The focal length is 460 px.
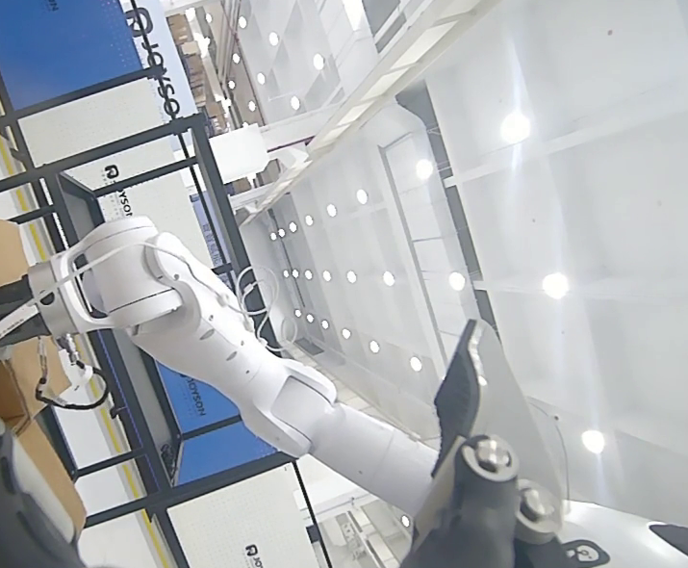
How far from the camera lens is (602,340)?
4377 millimetres

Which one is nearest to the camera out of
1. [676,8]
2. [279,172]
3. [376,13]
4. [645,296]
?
[676,8]

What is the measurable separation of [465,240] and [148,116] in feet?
11.720

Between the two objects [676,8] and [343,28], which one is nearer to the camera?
[676,8]

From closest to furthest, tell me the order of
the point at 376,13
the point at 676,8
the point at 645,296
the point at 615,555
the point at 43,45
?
the point at 615,555, the point at 43,45, the point at 676,8, the point at 645,296, the point at 376,13

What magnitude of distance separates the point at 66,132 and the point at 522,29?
12.403ft

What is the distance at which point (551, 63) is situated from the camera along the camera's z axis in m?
4.171

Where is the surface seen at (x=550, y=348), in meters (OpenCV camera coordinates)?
(1.941, 0.623, 4.809)

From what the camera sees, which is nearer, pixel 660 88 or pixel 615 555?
pixel 615 555

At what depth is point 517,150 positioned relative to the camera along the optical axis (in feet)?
15.141

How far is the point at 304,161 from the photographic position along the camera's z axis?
6.126 m

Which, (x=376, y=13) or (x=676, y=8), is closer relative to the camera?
(x=676, y=8)

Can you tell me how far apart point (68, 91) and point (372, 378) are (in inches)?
210.06

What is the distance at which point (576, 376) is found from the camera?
15.273 ft

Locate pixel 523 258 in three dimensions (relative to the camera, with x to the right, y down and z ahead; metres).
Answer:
(1.703, -0.240, 4.867)

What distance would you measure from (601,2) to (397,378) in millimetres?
4523

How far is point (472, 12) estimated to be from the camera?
448.0 cm

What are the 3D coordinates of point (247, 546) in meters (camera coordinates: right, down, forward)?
(-0.691, 1.961, 3.265)

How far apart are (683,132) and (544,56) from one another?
4.148ft

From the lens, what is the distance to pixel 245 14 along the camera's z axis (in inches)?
227.56

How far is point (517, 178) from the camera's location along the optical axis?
4695mm

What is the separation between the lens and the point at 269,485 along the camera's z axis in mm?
3292

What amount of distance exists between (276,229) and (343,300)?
55.69 inches
